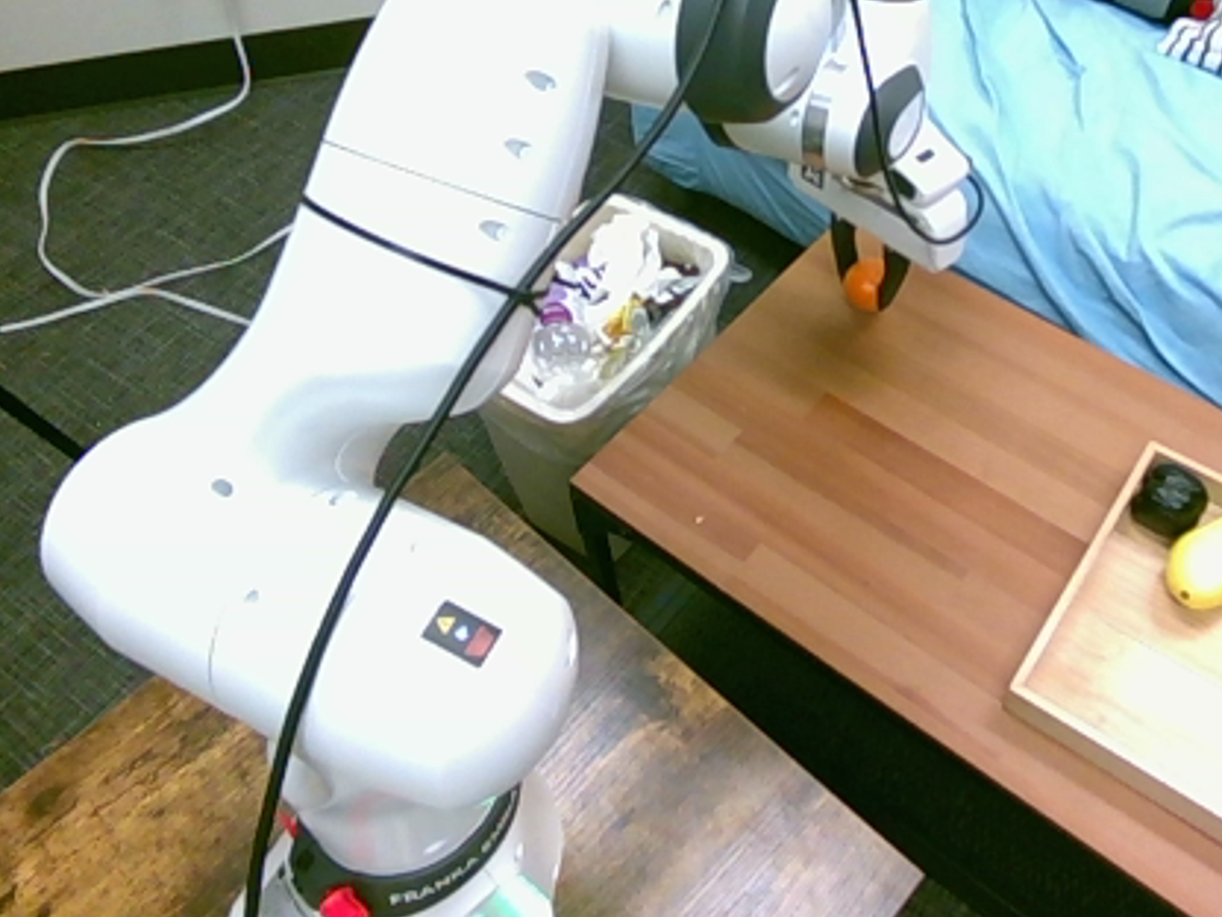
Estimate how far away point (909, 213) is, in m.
1.08
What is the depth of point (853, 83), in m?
0.93
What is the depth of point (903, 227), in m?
1.09
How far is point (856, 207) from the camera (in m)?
1.13
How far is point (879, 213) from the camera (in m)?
1.10
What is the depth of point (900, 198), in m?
1.06
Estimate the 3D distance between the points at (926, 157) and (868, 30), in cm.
14.5
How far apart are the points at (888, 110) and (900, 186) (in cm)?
12.9
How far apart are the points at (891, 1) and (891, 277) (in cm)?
29.9
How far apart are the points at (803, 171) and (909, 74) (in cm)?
23.6
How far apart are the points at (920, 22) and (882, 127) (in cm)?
11.2
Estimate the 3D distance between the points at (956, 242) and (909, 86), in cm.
18.9
